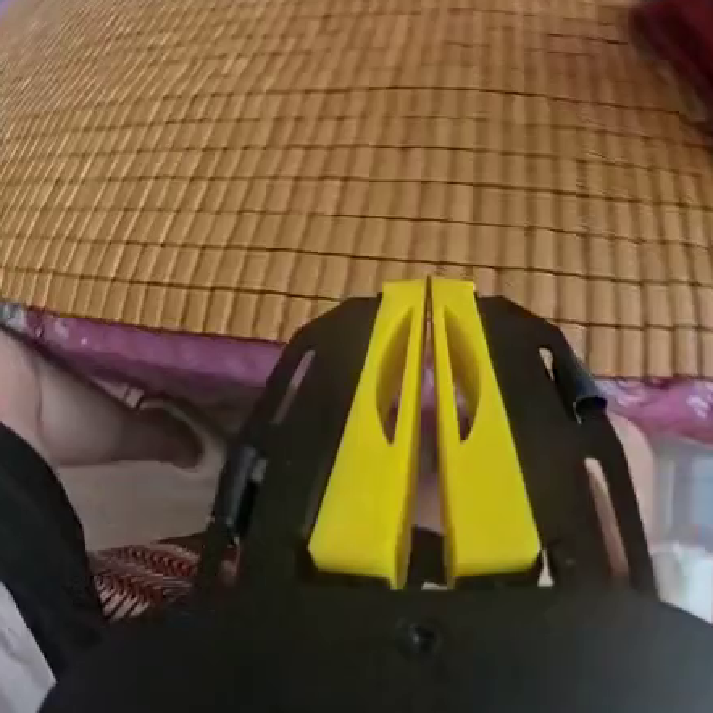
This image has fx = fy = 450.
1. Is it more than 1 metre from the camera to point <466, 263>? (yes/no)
No
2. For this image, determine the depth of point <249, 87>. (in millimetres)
About 560 millimetres
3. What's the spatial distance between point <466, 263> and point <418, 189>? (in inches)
About 4.1 inches
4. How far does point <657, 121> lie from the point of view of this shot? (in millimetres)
About 415 millimetres
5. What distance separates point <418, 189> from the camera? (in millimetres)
About 457 millimetres
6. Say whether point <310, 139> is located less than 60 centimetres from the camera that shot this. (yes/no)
Yes
